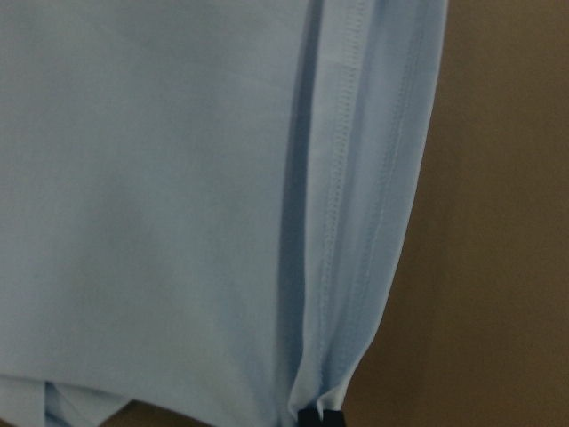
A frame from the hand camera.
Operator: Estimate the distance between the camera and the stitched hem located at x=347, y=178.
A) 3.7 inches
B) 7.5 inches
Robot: B)
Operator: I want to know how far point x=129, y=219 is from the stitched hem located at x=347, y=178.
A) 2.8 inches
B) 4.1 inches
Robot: B)
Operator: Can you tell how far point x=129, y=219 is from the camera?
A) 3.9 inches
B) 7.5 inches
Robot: B)
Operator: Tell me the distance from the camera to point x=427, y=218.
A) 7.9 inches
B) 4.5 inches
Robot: A)
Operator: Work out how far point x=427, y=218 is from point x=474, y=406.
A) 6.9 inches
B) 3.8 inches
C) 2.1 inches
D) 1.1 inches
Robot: B)
